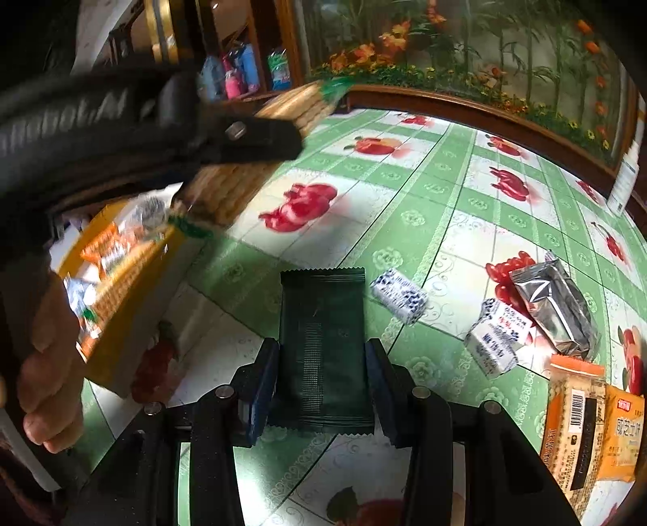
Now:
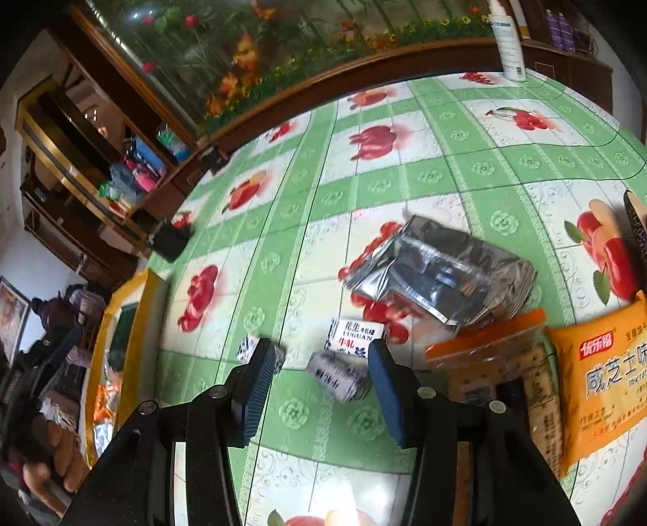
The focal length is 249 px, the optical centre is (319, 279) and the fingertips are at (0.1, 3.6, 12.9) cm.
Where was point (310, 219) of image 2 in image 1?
[457, 207]
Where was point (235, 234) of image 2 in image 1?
[365, 174]
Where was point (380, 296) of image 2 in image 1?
[533, 300]
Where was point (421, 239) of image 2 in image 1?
[563, 278]
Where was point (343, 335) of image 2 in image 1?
[503, 315]
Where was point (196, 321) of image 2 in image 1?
[293, 226]
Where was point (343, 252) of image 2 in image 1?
[489, 251]
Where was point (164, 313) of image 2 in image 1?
[242, 198]
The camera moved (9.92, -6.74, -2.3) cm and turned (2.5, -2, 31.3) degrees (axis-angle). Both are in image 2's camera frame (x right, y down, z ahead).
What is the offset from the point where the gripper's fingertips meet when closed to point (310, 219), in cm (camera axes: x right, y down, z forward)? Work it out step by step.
Match in image 1: (457, 207)
Lens distortion: too large to triangulate
Estimated depth ~ 23.6 cm
Right of the camera = (x - centre x) * depth / focal length = (310 - 319) * 23.6 / 249 = -0.9 cm
Down from the camera = (y - centre y) * depth / focal length = (219 - 279) * 23.6 / 249 = -5.7 cm
From the fingertips = (right, down, depth) - fingertips = (-0.9, -5.7, 23.6) - (0.1, 3.6, 12.9) = (-1.0, -9.3, 10.7) cm
Is that point where the fingertips would close? no
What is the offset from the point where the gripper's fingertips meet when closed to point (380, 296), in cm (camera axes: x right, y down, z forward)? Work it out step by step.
Match in image 1: (533, 300)
Lens distortion: too large to triangulate
Estimated depth ~ 13.4 cm
Right of the camera = (x - centre x) * depth / focal length = (380 - 319) * 13.4 / 249 = 3.3 cm
Down from the camera = (y - centre y) * depth / focal length = (296 - 279) * 13.4 / 249 = 0.9 cm
From the fingertips = (right, down, depth) - fingertips = (3.3, 0.9, 13.4) - (0.1, 3.6, 12.9) = (3.2, -2.7, 0.5) cm
Is that point where the fingertips would close? no
